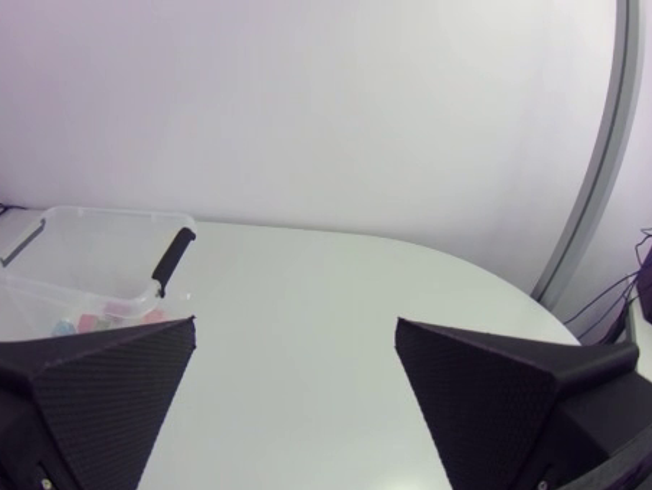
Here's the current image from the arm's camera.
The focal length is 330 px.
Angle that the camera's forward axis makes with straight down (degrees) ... 57
